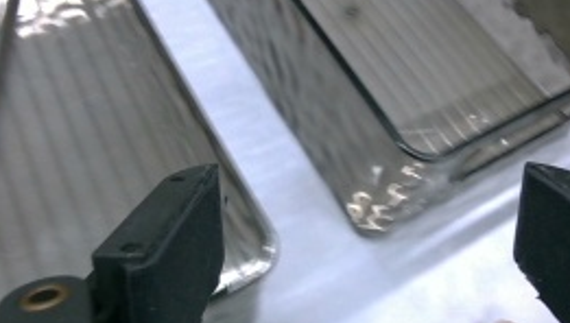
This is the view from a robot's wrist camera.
**Question:** what depth is the point at (276, 160) at
I need it in m.
**Answer:** approximately 0.234 m

**Question:** Which one is less deep in the scene, the point at (99, 276) or the point at (134, 55)?
**Answer:** the point at (99, 276)

**Question:** The point at (182, 175) is how far from the camera, in m?
**Answer:** approximately 0.094 m

